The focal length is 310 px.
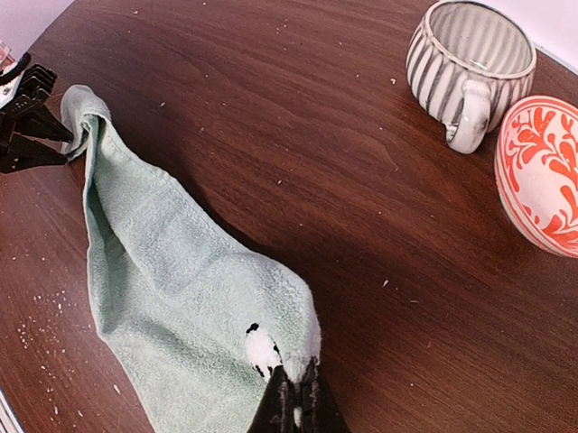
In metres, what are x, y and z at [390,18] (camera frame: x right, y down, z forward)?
(0.104, -0.210, 0.271)

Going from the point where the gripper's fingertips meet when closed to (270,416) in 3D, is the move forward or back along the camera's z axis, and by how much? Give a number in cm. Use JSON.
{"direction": "back", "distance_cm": 2.9}

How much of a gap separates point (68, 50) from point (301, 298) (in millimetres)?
571

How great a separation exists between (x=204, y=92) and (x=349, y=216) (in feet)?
0.61

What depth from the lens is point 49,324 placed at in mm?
228

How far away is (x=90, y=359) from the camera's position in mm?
211

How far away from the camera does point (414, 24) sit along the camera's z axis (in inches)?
10.38

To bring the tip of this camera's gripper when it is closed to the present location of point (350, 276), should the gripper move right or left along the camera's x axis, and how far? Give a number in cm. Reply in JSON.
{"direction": "right", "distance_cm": 3.7}

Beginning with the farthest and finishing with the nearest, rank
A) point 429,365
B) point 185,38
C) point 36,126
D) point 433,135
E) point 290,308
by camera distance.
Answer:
point 185,38, point 36,126, point 433,135, point 429,365, point 290,308

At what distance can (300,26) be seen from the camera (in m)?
0.28

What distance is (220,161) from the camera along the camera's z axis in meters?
0.25

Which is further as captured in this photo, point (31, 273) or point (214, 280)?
point (31, 273)

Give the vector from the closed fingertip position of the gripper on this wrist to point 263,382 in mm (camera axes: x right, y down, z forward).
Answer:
(-22, 56, 89)

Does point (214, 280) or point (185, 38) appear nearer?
point (214, 280)

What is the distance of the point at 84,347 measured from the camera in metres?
0.21

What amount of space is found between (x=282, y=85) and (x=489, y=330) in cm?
26.1

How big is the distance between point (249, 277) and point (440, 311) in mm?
128

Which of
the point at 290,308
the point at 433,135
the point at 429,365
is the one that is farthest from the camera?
the point at 433,135

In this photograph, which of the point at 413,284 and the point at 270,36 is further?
the point at 270,36

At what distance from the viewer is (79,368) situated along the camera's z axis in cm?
20.9

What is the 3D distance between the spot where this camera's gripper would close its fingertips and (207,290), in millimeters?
122

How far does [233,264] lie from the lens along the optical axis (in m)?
0.19

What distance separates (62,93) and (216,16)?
0.25m

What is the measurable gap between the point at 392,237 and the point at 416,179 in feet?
0.16

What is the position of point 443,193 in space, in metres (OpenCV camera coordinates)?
(0.111, -0.016, 0.207)

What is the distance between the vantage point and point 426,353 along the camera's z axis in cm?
17.6

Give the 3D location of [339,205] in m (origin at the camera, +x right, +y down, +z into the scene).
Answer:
(0.033, -0.007, 0.218)
